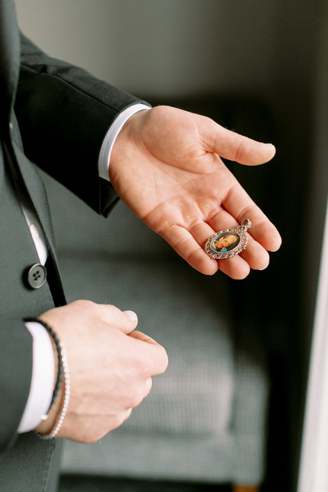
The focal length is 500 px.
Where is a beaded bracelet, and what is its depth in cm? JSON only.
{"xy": [58, 382], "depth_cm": 33.9}
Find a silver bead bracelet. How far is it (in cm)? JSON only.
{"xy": [63, 401], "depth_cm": 34.4}
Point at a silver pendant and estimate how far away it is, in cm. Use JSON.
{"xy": [228, 241], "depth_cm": 49.3}
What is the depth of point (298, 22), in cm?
58.6
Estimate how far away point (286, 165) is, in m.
0.65
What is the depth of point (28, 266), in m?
0.36
